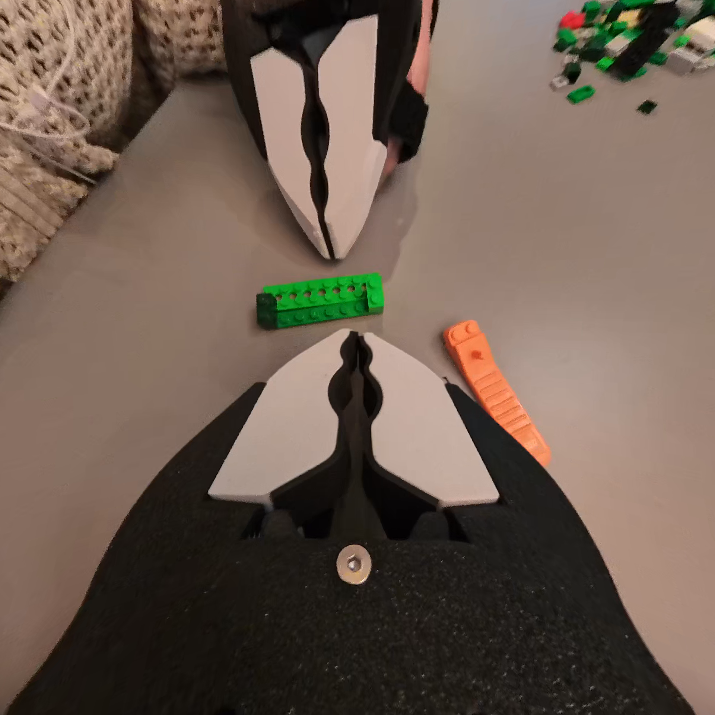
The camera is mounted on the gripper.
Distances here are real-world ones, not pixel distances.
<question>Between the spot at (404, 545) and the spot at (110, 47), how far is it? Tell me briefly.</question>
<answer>roughly 31.2 cm</answer>
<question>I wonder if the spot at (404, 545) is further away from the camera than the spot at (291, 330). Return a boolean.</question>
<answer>false</answer>
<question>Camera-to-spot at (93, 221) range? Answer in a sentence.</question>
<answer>It's about 19.0 cm away.</answer>
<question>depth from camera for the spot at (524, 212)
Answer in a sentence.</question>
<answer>I'd say 17.7 cm.</answer>
